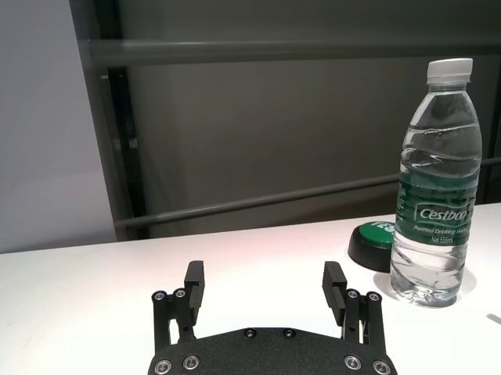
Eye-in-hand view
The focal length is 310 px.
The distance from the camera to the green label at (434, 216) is 260 millimeters.
